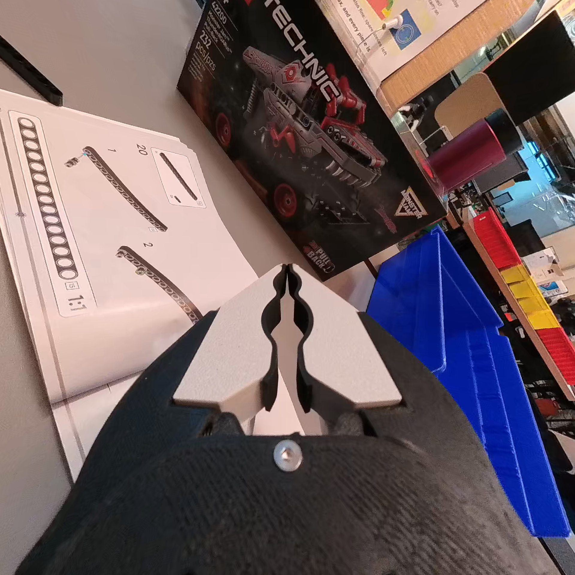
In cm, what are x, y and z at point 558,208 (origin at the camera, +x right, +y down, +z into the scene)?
(558.7, -163.0, 496.5)

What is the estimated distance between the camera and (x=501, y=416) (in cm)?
30.0

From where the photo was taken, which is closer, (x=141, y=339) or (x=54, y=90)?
(x=141, y=339)

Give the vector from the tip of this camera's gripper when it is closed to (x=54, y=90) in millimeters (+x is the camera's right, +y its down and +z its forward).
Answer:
(-157, -118, 10)

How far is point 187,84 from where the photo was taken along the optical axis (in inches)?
9.65

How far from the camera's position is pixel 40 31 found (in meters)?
0.18

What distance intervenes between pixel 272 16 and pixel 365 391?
0.880 feet

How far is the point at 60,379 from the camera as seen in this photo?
0.10m

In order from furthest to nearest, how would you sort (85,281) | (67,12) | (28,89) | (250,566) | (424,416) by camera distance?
(67,12) > (28,89) > (85,281) > (424,416) > (250,566)

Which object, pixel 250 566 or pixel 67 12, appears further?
pixel 67 12

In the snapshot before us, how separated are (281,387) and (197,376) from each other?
13.8 centimetres

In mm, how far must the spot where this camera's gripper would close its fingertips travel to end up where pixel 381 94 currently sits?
178

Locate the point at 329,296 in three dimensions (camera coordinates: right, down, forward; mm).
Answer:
(18, 4, 104)

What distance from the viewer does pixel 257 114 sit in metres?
0.23

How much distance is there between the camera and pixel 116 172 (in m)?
0.17

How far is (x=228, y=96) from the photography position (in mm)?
233

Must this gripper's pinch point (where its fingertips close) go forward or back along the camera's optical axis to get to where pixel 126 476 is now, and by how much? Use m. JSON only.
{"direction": "back", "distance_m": 0.103}

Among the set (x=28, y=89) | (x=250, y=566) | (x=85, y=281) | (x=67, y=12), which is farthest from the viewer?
(x=67, y=12)

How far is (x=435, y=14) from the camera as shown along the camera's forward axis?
0.831 feet

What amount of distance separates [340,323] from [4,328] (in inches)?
6.00

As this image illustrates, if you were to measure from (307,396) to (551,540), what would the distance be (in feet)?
2.56

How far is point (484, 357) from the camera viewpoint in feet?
1.22

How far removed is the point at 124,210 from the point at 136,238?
0.03 metres

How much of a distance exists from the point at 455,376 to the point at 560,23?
1.37 m

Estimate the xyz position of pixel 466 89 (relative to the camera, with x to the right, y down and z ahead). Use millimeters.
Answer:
(836, -925, 1127)

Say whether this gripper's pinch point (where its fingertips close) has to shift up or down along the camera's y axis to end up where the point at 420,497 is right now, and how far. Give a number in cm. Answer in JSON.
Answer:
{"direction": "down", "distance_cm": 5.3}

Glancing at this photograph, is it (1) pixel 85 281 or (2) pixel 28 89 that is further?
(2) pixel 28 89
